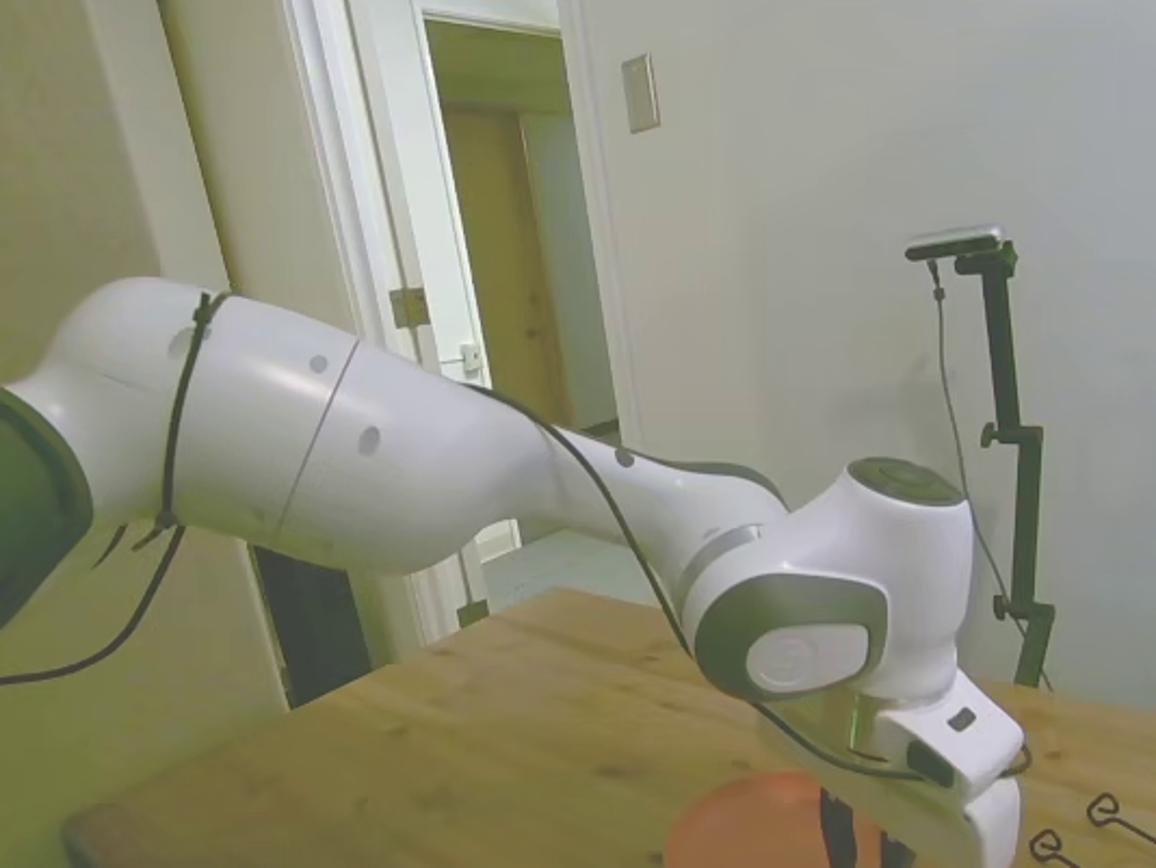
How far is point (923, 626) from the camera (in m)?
0.48
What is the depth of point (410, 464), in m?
0.37
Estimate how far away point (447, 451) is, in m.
0.38
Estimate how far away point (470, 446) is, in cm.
39.6
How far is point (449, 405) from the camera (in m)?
0.40
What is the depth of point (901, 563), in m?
0.47
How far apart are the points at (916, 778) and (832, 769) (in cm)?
8.6
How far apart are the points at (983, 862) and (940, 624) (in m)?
0.15
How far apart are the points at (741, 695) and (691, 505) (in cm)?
12.5
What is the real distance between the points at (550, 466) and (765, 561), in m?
0.14
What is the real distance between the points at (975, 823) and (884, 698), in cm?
8.8
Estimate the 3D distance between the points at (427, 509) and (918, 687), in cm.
30.2
